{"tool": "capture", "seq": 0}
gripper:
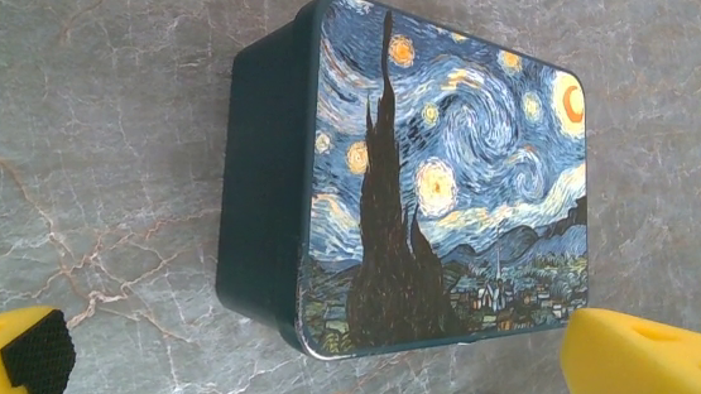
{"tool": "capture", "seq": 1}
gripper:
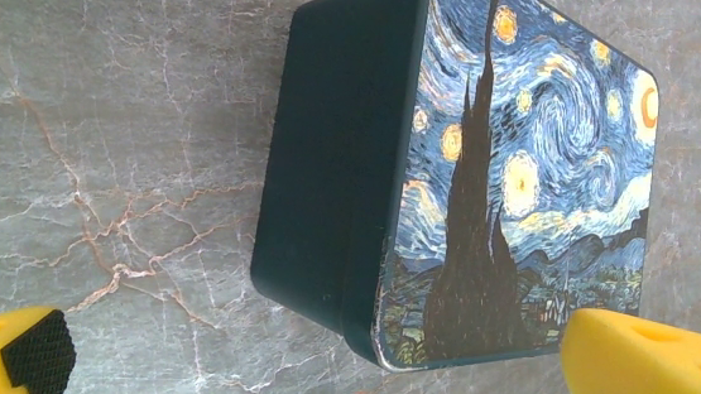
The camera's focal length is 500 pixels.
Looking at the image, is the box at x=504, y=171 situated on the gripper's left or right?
right
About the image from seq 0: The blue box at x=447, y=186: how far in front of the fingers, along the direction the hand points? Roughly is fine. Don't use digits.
ten centimetres
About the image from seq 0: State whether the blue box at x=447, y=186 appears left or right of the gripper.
right
